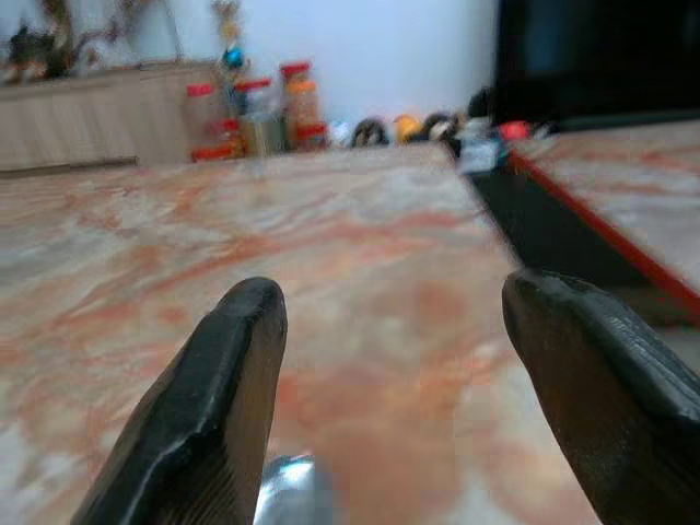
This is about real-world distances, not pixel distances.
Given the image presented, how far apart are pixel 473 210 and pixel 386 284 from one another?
170mm

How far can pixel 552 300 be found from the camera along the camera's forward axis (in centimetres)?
7.9

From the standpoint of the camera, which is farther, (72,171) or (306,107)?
(306,107)

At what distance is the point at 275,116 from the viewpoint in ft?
3.701

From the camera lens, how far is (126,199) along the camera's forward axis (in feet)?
2.068

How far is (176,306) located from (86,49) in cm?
110.3

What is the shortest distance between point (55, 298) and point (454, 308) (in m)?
0.326

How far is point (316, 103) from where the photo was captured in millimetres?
1249

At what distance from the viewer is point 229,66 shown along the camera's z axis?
133.8cm

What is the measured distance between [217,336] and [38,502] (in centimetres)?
19.1

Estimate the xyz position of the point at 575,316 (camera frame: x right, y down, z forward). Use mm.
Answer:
(37, 9, 72)

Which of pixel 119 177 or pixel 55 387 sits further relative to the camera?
pixel 119 177

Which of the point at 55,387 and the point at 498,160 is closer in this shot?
the point at 55,387

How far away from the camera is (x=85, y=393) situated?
0.254 m

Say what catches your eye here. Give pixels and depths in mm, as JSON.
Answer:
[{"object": "spoon", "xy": [290, 491], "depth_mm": 164}]

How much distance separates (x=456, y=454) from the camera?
191 mm

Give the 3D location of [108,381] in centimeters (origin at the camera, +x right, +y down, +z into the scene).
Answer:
(-14.3, 7.1, 26.2)

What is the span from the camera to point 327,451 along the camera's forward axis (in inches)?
7.89
